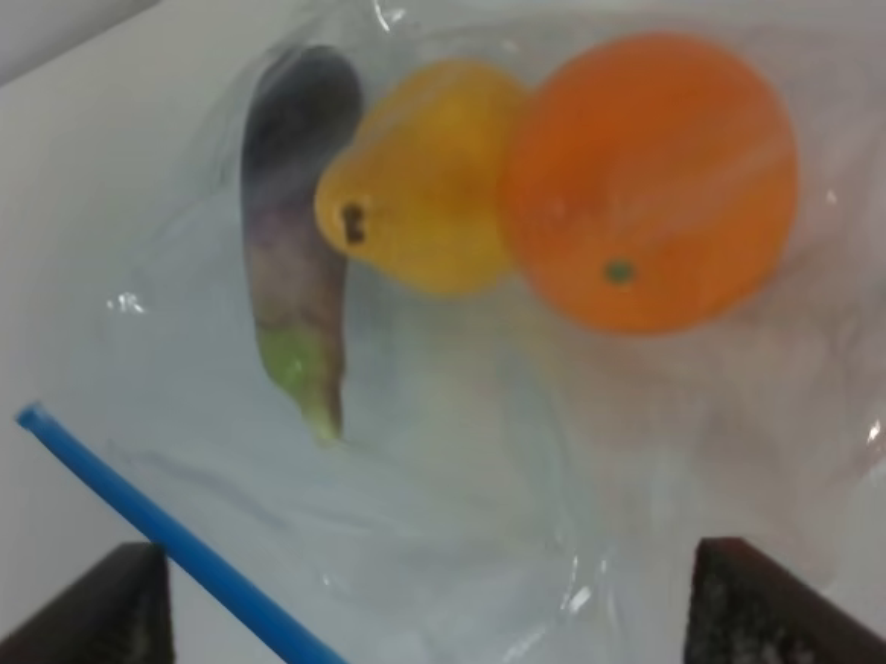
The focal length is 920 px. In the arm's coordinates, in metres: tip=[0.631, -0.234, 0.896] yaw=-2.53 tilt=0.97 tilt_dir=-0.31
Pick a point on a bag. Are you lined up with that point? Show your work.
Bag: pixel (414, 501)
Spot straight below the gripper: (818, 634)
Offset right in the picture ≈ -0.130 m
Offset up in the picture ≈ 0.048 m
Picture right, in the arm's axes = (cos(yaw), sin(yaw)) = (cos(-2.53), sin(-2.53)) = (-0.819, -0.574)
Picture up, in the arm's axes = (-sin(yaw), cos(yaw)) = (0.574, -0.819)
Move = offset right × picture right + offset up × picture up = -0.130 × (-0.819, -0.574) + 0.048 × (0.574, -0.819) = (0.134, 0.035) m
Goal = tip + move = (0.631, -0.234) + (0.134, 0.035) = (0.765, -0.199) m
Length of the move = √(0.134² + 0.035²) = 0.138 m
Lined up (within 0.02 m)? 0.138 ≥ 0.02, so no
